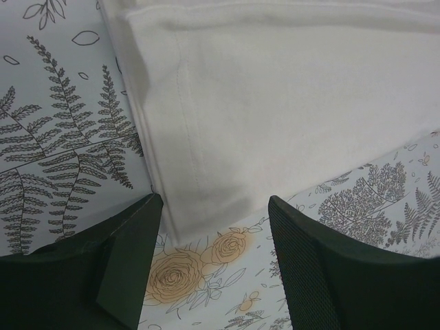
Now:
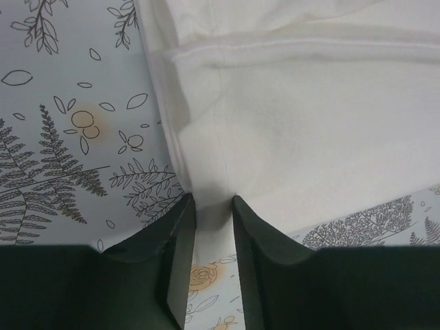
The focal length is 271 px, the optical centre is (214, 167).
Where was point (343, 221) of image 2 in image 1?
[351, 190]
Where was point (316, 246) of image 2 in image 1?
[329, 215]
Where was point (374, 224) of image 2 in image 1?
[376, 194]
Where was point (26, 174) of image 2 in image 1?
[83, 134]
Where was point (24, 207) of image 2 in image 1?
[77, 169]
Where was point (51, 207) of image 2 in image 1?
[102, 171]
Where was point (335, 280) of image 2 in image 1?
on the gripper
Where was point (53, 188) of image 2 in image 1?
[106, 150]
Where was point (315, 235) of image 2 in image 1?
[329, 204]
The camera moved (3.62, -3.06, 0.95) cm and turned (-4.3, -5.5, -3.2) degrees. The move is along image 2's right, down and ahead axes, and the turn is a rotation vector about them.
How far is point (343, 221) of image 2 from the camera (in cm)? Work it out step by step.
Match in image 1: (351, 190)
Lens distortion: small
Corrected for the turn = (351, 190) rotated by (4.3, 5.5, 3.2) degrees = (384, 179)
Shift in y = 179 − 221 = -42 px
Pixels from centre = 179 − 167 = 12 px
Depth = (focal length × move down − pixels from centre × move ahead) / shift = (271 × (-3.06) − 12 × 0.95) / (-42) = (-829.26 − 11.4) / (-42) = -840.66 / (-42) = 20.0 cm
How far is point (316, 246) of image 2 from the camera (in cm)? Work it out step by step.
Match in image 1: (329, 215)
Lens distortion: small
Corrected for the turn = (329, 215) rotated by (4.3, 5.5, 3.2) degrees = (357, 203)
Shift in y = 203 − 246 = -43 px
Pixels from centre = 203 − 167 = 36 px
Depth = (focal length × move down − pixels from centre × move ahead) / shift = (271 × (-3.06) − 36 × 0.95) / (-43) = (-829.26 − 34.2) / (-43) = -863.46 / (-43) = 20.1 cm
